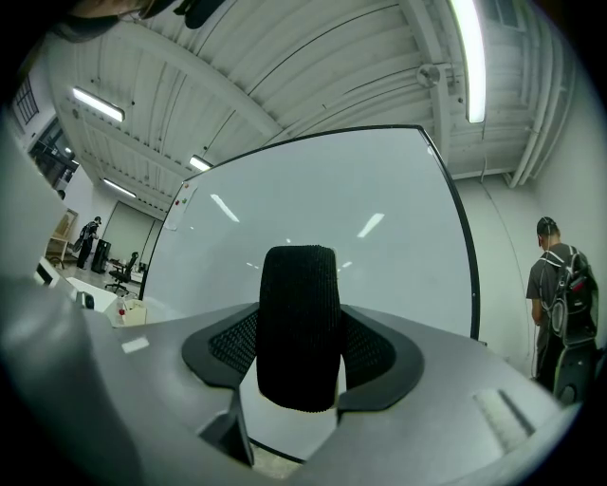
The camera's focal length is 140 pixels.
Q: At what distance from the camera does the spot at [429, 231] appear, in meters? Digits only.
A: 0.208
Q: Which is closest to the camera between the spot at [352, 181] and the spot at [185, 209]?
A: spot at [352, 181]
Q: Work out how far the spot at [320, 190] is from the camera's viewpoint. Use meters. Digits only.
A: 0.310
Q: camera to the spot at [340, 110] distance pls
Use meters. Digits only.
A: 1.103
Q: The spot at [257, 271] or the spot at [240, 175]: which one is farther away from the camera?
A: spot at [240, 175]
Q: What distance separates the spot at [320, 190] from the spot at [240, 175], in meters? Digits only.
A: 0.302
